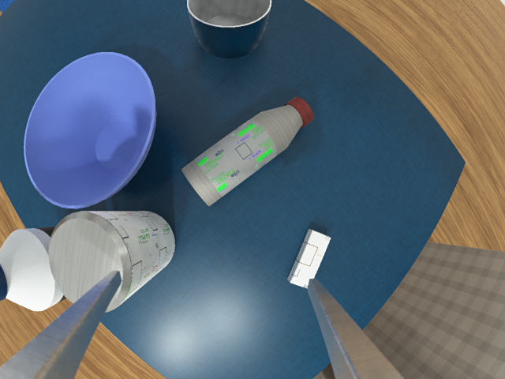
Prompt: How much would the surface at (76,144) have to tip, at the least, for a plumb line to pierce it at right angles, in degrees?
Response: About 54 degrees

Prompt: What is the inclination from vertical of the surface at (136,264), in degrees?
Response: About 0 degrees

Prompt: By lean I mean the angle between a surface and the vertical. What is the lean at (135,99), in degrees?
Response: About 32 degrees

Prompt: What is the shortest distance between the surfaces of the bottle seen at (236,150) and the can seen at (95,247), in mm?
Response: About 46 mm

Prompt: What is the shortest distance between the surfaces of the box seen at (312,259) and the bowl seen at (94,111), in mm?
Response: About 170 mm

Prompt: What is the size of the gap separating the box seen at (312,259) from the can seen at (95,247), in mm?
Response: About 121 mm

